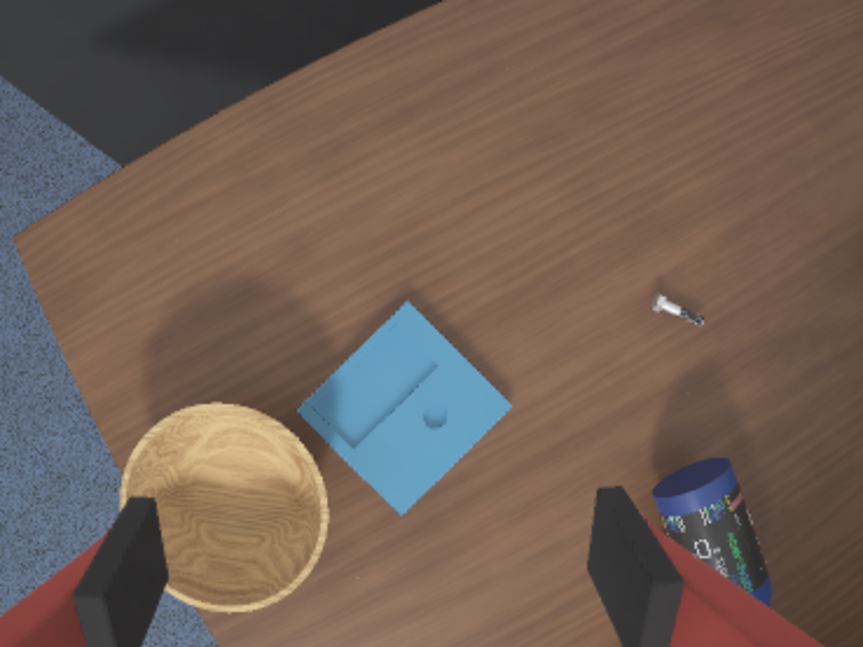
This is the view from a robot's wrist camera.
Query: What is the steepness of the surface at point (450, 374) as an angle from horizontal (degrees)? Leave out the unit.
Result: 1
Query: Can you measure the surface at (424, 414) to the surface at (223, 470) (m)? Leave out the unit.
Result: 0.15
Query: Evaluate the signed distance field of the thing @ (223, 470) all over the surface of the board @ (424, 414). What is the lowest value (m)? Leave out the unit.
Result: 0.02
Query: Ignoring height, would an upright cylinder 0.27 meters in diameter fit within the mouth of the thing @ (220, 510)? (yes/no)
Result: No.
